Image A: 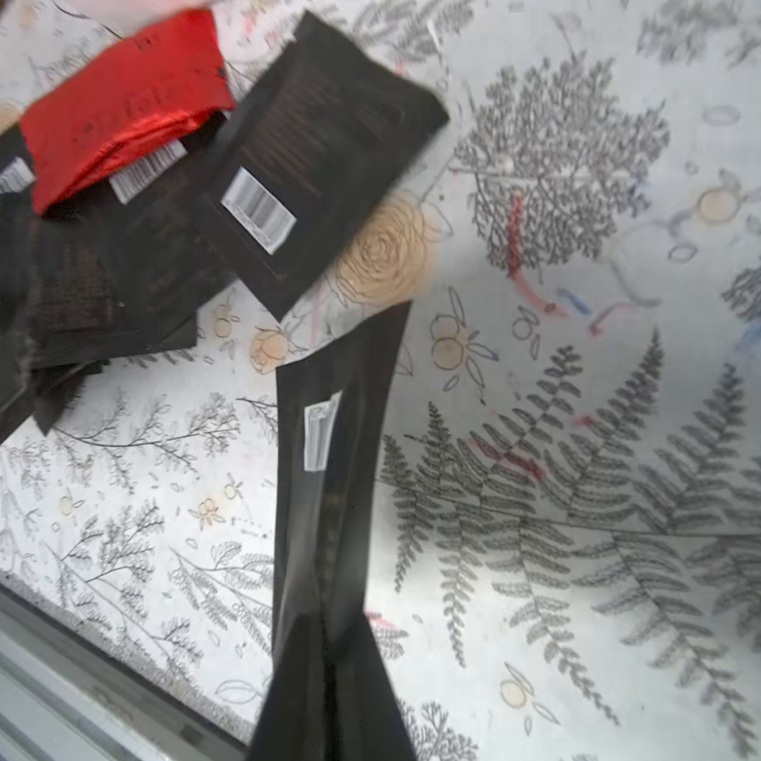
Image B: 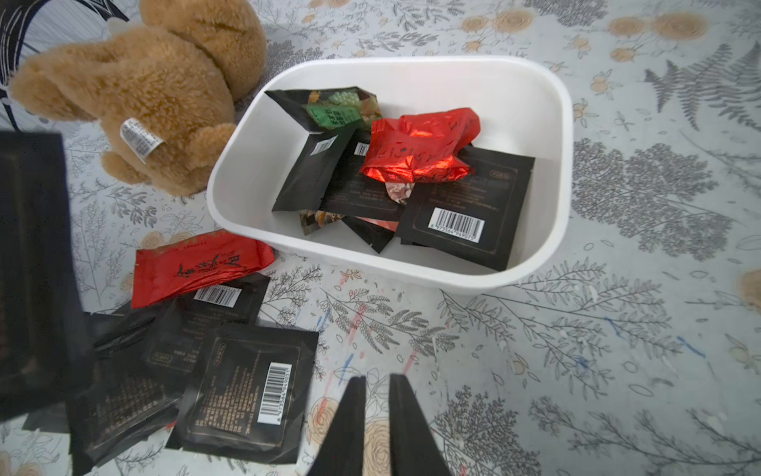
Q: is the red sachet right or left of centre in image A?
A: Left.
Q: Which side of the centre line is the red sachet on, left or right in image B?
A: Left.
